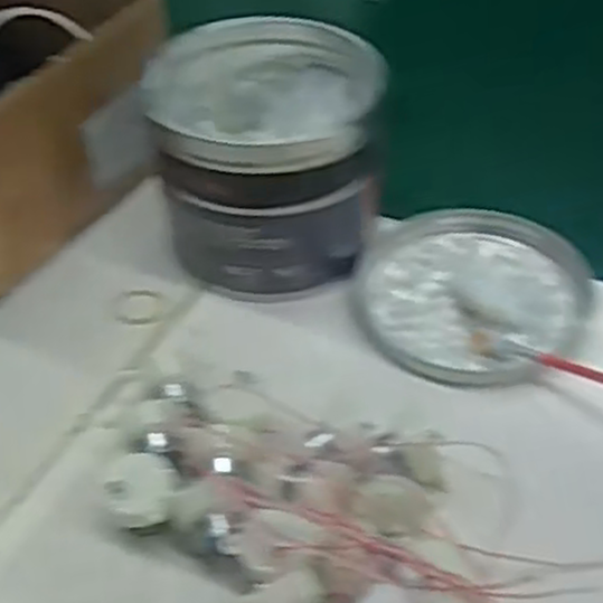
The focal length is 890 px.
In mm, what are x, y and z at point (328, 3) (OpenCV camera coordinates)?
(56, -564, 1787)

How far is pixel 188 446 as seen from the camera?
0.406 m

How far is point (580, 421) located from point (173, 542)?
20.4 cm

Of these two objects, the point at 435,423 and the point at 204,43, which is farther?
the point at 204,43

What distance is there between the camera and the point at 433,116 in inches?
82.99

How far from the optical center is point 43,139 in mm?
489

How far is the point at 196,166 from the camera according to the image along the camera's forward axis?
0.471m

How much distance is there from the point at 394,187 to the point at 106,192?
1746 mm

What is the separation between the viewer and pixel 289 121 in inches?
21.76

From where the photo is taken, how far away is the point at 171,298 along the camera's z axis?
0.509 m

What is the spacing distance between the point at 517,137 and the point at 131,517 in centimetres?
172.9

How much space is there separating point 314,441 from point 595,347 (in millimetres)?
194

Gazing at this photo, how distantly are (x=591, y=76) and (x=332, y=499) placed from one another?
1595 millimetres

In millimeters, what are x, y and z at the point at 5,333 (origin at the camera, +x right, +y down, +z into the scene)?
(-163, 20, 500)

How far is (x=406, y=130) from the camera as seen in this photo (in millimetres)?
2160

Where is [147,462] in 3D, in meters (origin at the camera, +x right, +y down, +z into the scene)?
(-0.069, 0.073, 0.396)

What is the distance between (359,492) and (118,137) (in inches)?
11.08

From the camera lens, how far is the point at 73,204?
531 millimetres

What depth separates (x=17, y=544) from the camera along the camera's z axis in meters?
0.393
